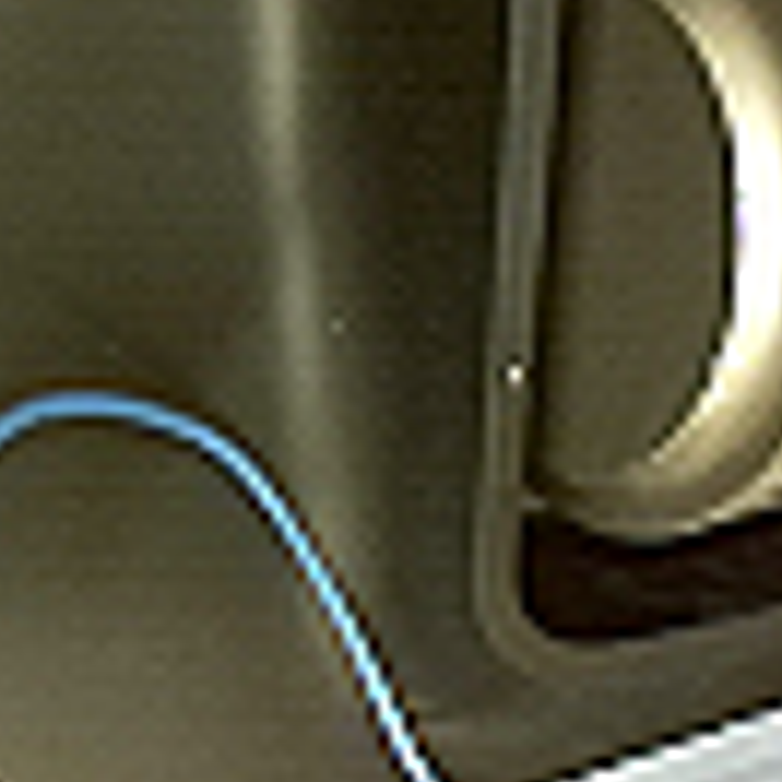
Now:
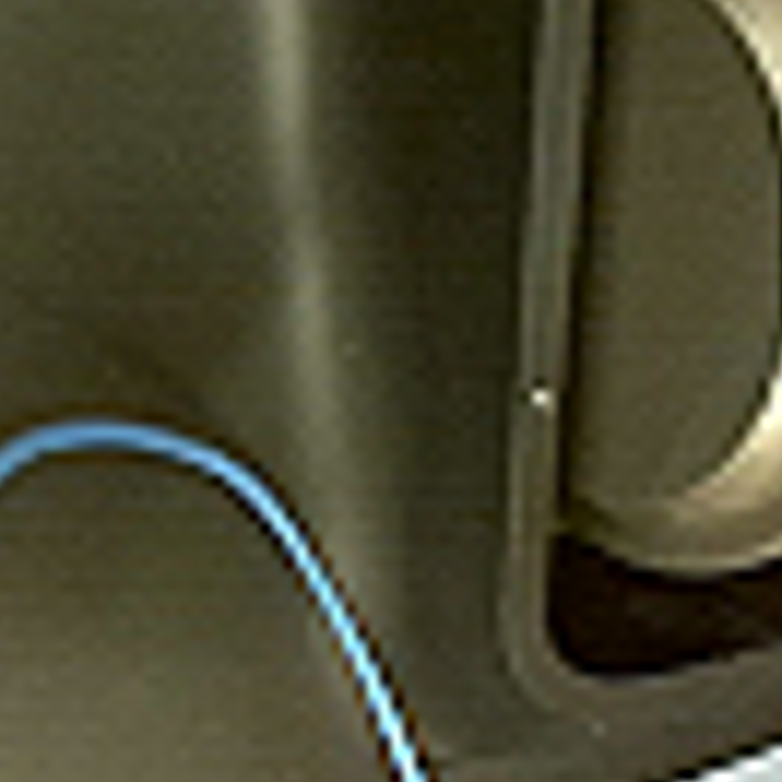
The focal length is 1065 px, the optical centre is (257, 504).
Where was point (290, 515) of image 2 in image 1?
[278, 491]
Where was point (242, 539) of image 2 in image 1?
[233, 513]
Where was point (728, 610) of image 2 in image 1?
[694, 582]
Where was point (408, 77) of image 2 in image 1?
[391, 77]
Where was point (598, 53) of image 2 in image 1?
[565, 57]
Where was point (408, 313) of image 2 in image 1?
[390, 298]
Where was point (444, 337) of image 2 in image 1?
[423, 320]
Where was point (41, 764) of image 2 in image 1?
[43, 715]
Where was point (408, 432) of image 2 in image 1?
[390, 410]
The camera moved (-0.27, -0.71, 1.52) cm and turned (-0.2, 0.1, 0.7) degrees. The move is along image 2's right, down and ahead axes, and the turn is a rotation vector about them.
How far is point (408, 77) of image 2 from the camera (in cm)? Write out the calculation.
Match in image 1: (391, 77)
Lens distortion: small
Corrected for the turn = (391, 77) rotated by (0.2, -0.1, -0.7) degrees = (384, 71)
Disparity in x = 384 − 408 = -24 px
Pixels from centre = 384 − 257 = 127 px
Depth = (focal length × move right − pixels from centre × move ahead) / disparity = (1065 × (-0.27) − 127 × 1.52) / (-24) = (-287.55 − 193.04) / (-24) = -480.59 / (-24) = 20.0 cm
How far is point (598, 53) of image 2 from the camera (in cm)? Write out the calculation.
Match in image 1: (565, 57)
Lens distortion: small
Corrected for the turn = (565, 57) rotated by (0.2, -0.1, -0.7) degrees = (558, 49)
Disparity in x = 558 − 598 = -40 px
Pixels from centre = 558 − 257 = 301 px
Depth = (focal length × move right − pixels from centre × move ahead) / disparity = (1065 × (-0.27) − 301 × 1.52) / (-40) = (-287.55 − 457.52) / (-40) = -745.07 / (-40) = 18.6 cm
